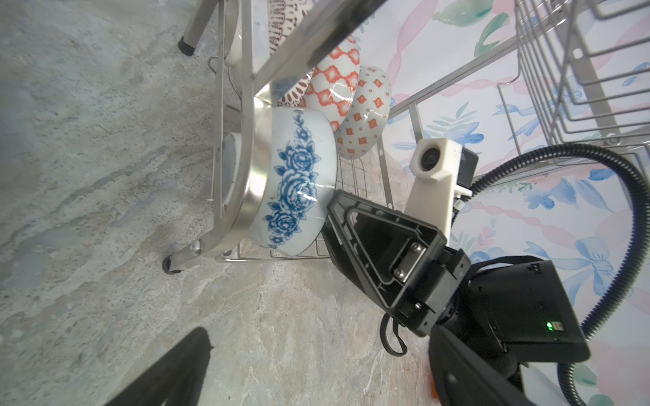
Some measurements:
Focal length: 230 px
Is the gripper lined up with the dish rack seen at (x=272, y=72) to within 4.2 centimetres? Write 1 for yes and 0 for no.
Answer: 0
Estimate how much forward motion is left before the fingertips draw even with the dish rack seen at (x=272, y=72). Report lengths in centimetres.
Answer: Roughly 6.4 centimetres ahead of the tips.
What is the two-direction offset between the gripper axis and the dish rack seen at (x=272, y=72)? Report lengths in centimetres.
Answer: Aligning the claw with the dish rack seen at (x=272, y=72) in the gripper frame takes 2.1 centimetres to the left and 9.3 centimetres up.
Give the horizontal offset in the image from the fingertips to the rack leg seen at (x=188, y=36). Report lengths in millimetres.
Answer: For the rack leg seen at (x=188, y=36): 138 millimetres to the left.
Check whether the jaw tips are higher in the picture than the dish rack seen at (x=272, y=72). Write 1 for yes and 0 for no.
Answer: 0.
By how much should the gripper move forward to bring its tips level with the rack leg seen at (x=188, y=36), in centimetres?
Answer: About 23.7 centimetres, forward only.
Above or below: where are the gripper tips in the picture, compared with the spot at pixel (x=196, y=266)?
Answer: The gripper tips appear below the spot at pixel (x=196, y=266) in the picture.
